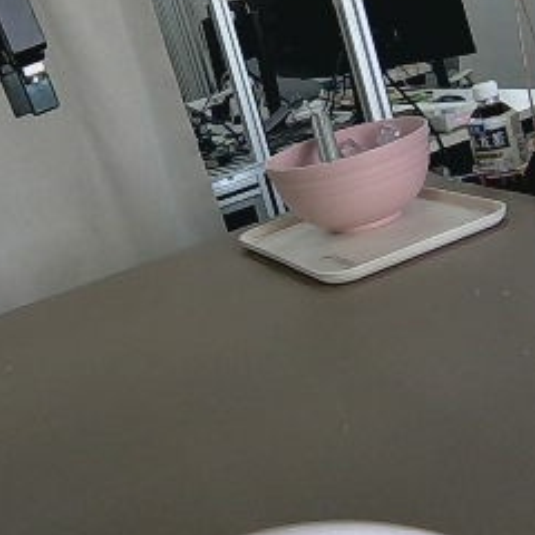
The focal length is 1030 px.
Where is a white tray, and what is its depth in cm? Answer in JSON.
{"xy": [438, 219], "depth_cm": 112.8}
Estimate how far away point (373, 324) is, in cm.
87.9
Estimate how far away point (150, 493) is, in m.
0.686
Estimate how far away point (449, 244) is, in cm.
104.6
